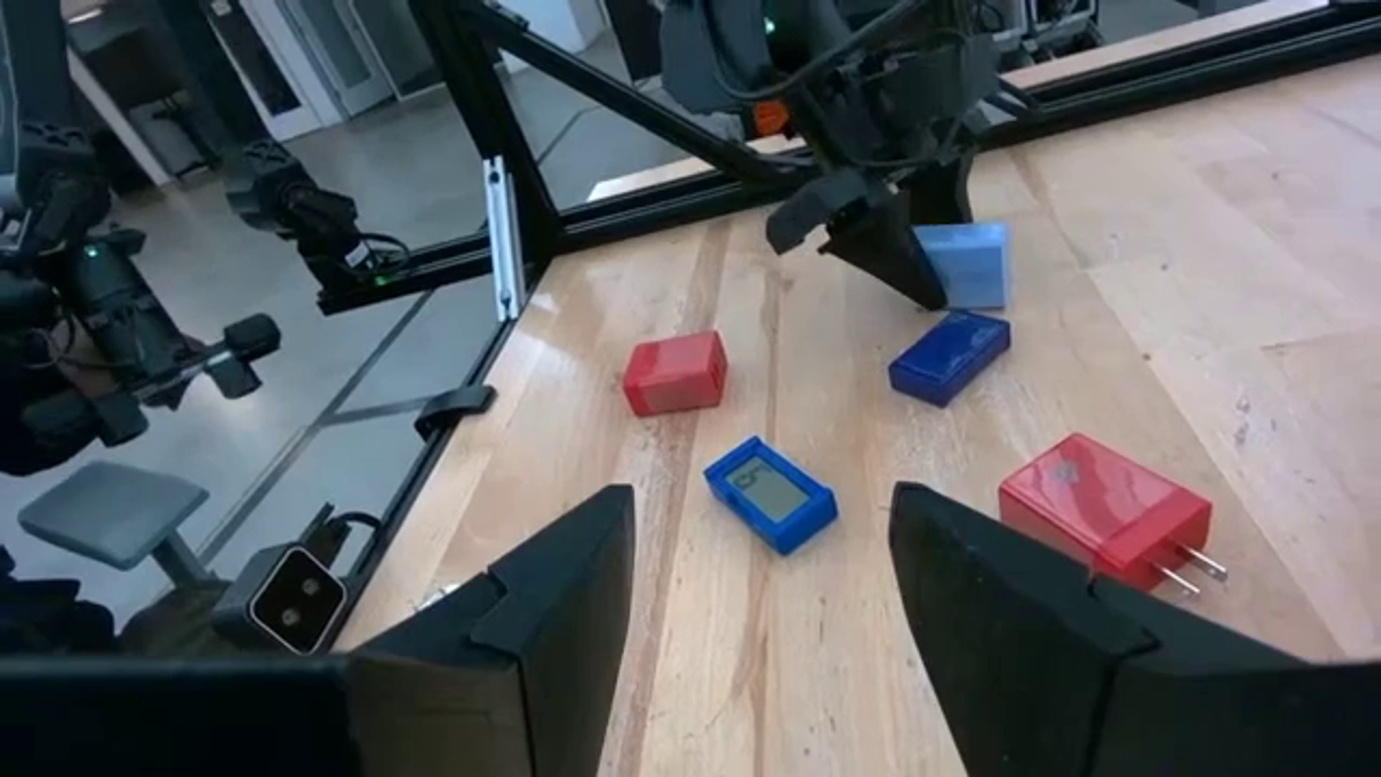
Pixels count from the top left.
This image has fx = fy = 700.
Question: Considering only horizontal position, should the red plug charger located at <1086, 499> be moved right or left to be centred in the frame?
Answer: left

Question: Moving the red plug charger located at <1086, 499> horizontally to reach the blue clock located at <769, 493>: right or left?
Answer: left

Question: The blue clock located at <769, 493> wider than 2 centimetres? Answer yes or no.
Answer: yes

